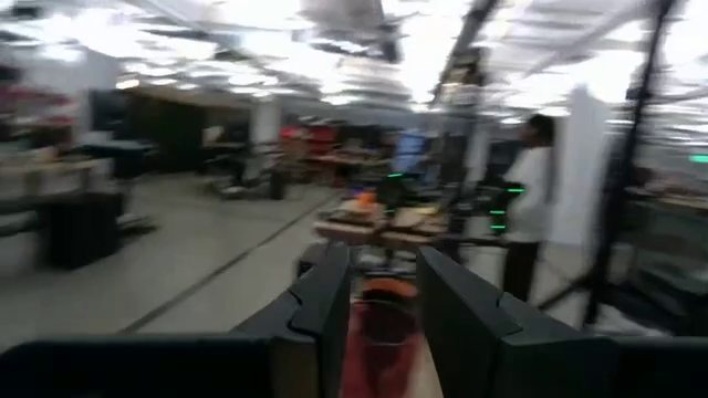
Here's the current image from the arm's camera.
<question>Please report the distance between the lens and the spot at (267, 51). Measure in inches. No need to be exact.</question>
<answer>That's 218 inches.</answer>
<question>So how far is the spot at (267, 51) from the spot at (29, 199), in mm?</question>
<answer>Just about 3669 millimetres.</answer>
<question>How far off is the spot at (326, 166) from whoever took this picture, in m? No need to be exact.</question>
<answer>Estimated at 6.08 metres.</answer>
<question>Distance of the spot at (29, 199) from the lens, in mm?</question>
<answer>3120 millimetres.</answer>
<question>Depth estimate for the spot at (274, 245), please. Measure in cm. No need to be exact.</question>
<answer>Approximately 412 centimetres.</answer>
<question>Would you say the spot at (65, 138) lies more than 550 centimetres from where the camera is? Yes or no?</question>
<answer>no</answer>
